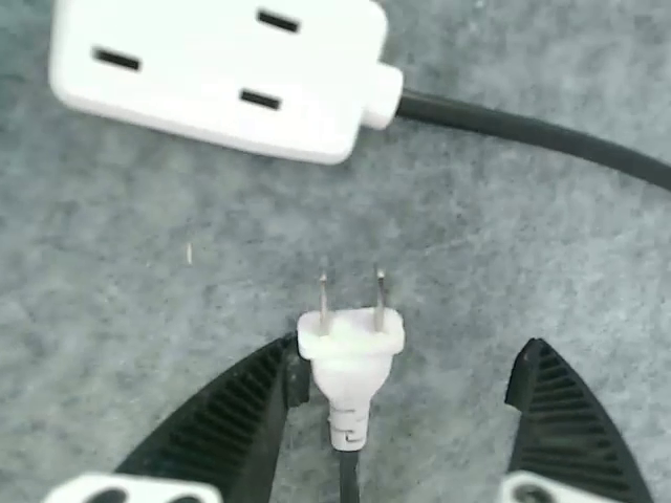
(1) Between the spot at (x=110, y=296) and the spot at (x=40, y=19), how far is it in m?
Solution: About 0.054 m, straight-line.
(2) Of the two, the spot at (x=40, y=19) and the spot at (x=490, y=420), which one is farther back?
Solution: The spot at (x=490, y=420) is the farther one.
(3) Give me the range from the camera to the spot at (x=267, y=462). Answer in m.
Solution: About 0.095 m from the camera.
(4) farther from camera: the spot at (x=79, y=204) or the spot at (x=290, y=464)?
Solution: That would be the spot at (x=290, y=464).
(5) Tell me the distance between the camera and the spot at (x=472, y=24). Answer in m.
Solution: The spot at (x=472, y=24) sits about 0.094 m away.
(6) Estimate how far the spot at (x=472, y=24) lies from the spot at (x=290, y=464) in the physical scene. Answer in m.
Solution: The distance is about 0.116 m.
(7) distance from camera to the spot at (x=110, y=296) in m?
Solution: 0.102 m from the camera.
